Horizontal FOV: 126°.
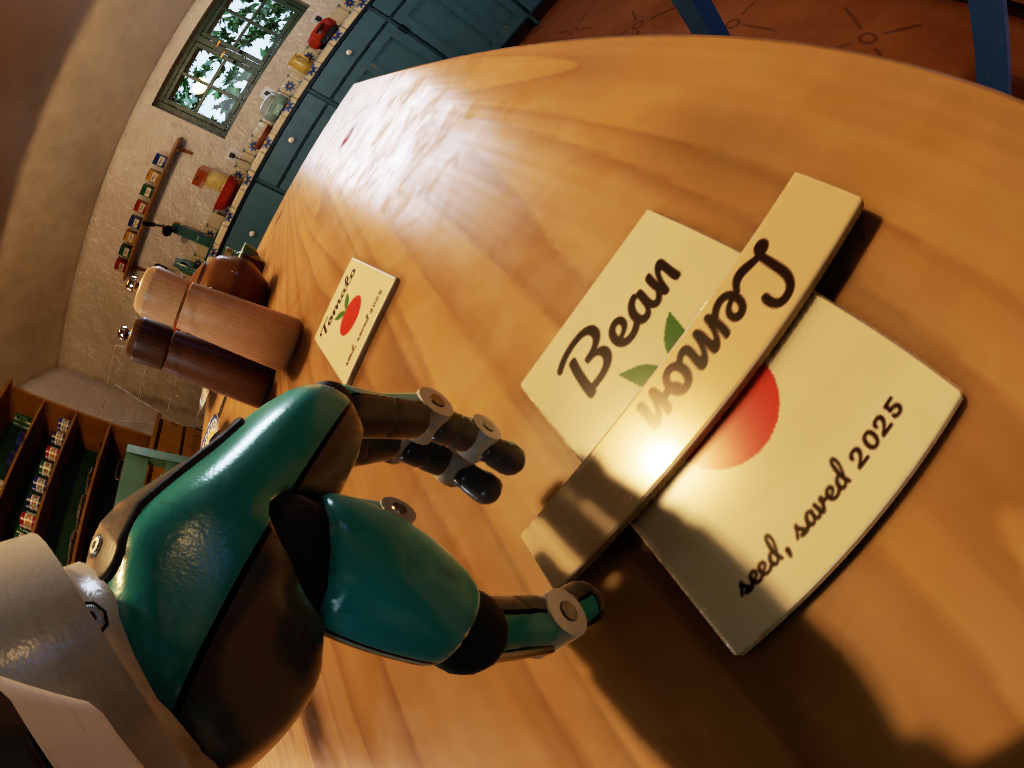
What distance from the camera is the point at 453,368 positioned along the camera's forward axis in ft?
0.656

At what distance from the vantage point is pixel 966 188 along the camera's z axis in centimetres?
6.8

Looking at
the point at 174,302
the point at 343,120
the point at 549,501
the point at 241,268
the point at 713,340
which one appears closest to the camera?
the point at 713,340

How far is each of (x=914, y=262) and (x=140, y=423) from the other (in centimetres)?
360.1

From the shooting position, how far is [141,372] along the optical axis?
8.971ft

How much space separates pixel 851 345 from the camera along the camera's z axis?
0.083 meters

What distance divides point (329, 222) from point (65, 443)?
272.1 centimetres

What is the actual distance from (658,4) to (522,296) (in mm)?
2082

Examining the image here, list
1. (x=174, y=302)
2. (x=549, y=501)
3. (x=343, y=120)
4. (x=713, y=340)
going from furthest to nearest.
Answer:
1. (x=343, y=120)
2. (x=174, y=302)
3. (x=549, y=501)
4. (x=713, y=340)

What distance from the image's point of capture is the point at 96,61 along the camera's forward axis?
1.285m

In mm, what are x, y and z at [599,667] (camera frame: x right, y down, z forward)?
(24, 76, 108)

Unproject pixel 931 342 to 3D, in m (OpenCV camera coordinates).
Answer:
(0.092, -0.009, 0.072)

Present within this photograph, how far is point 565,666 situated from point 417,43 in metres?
2.695

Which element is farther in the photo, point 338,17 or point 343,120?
point 338,17

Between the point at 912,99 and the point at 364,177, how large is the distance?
475 mm

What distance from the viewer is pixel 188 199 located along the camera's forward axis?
91.54 inches

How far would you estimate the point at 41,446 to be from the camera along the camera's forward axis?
180.7 cm

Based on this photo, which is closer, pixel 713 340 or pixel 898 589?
pixel 898 589

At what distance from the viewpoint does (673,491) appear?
106 millimetres

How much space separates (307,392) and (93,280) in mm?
3632

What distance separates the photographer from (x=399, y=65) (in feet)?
6.605

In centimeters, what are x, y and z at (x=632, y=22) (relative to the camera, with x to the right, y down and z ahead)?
(51.2, -153.5, 150.7)

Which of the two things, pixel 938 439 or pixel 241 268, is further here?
pixel 241 268
